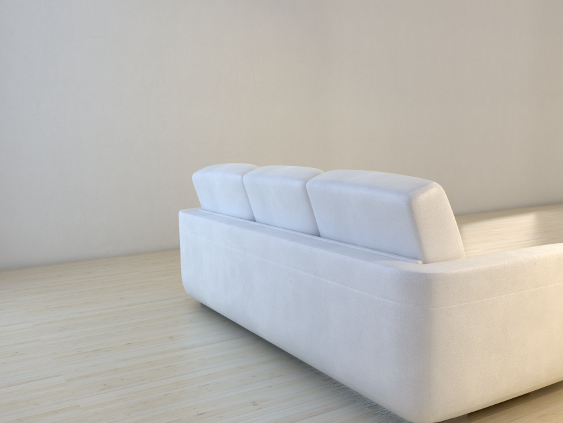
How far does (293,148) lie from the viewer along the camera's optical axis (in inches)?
236

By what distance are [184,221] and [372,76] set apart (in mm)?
3673

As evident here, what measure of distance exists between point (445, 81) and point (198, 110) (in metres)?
3.14

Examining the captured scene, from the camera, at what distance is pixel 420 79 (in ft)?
22.2

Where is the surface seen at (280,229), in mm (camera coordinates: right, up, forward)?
(-5, -82, 2718)

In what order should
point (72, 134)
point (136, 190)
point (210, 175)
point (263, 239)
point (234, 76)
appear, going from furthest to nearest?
1. point (234, 76)
2. point (136, 190)
3. point (72, 134)
4. point (210, 175)
5. point (263, 239)

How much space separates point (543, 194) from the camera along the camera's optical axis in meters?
8.10

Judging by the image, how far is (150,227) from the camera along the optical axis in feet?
17.4

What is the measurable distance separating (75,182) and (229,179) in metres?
2.37

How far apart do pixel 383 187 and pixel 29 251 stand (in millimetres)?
3669

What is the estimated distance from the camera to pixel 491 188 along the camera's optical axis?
7549mm

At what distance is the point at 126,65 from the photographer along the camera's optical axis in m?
5.06

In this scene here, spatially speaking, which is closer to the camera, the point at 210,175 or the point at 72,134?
the point at 210,175

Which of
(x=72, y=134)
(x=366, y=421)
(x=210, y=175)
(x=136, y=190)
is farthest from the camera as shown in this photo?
(x=136, y=190)

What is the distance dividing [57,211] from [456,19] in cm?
493

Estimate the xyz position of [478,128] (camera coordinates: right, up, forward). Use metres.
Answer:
(2.41, 1.02, 7.32)

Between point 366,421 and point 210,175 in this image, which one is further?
point 210,175

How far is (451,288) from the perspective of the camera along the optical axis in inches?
72.8

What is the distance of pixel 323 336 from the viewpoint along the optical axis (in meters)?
2.28

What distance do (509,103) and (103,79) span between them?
508 centimetres

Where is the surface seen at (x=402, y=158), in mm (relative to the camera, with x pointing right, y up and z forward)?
(1365, 593, 6740)

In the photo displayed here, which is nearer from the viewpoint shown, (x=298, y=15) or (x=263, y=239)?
(x=263, y=239)

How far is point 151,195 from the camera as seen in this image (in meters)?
5.27
